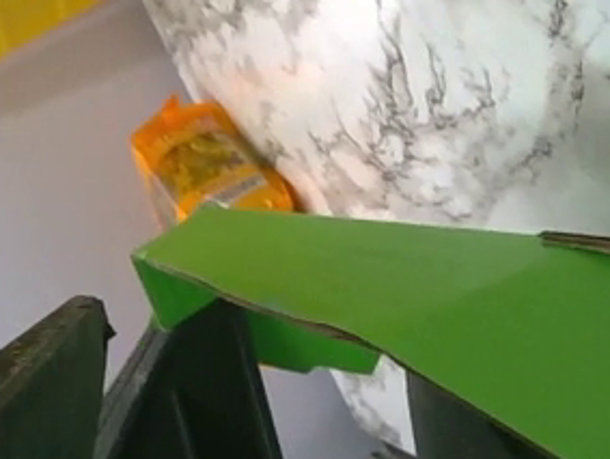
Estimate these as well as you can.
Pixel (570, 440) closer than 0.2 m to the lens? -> yes
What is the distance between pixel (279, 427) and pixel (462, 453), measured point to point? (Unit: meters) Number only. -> 0.638
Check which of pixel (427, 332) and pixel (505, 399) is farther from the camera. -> pixel (427, 332)
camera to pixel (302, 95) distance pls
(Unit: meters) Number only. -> 0.442
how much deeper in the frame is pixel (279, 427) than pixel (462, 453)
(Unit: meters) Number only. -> 0.620
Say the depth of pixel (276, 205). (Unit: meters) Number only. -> 0.532
